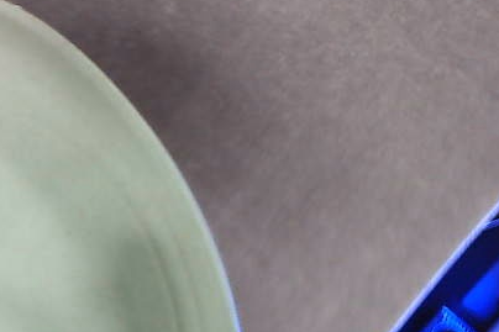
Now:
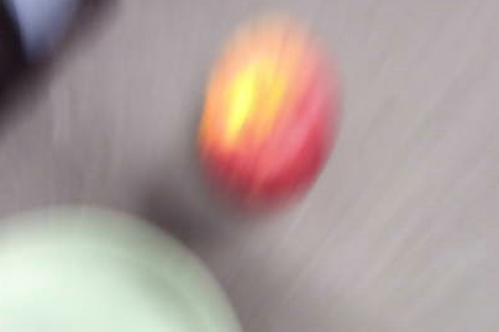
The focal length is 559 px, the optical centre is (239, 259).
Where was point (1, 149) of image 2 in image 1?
out of view
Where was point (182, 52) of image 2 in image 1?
out of view
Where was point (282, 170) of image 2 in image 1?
out of view
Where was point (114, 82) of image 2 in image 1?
out of view
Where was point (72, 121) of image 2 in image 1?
out of view
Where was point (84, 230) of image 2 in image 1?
out of view
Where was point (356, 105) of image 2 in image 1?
out of view
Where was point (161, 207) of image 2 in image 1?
out of view
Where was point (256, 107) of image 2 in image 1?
out of view
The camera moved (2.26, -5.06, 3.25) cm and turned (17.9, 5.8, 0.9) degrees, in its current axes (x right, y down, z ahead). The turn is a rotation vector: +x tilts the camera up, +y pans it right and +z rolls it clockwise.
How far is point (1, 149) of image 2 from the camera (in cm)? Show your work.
Same point in image 1: out of view, so can't triangulate
Depth ≈ 37.2 cm
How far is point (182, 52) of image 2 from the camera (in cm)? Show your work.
Same point in image 1: out of view, so can't triangulate
Depth ≈ 38.3 cm
